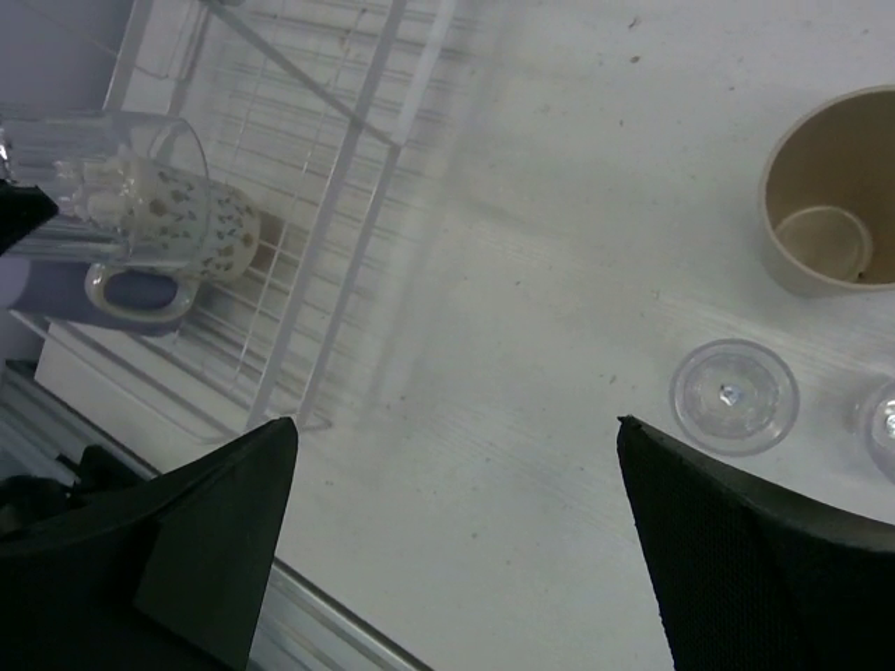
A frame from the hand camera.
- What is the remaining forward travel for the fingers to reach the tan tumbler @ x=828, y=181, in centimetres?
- 18.4 centimetres.
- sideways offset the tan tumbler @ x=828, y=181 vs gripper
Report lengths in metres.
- 0.208 metres to the right.
